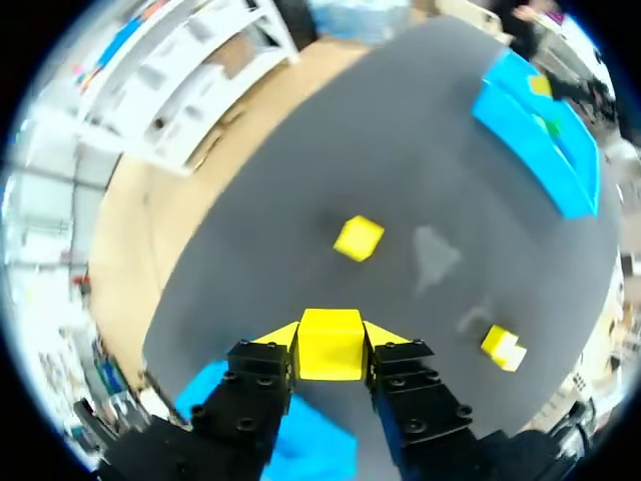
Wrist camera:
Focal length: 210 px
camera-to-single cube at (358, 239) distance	19.5 cm
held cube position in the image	(331, 351)
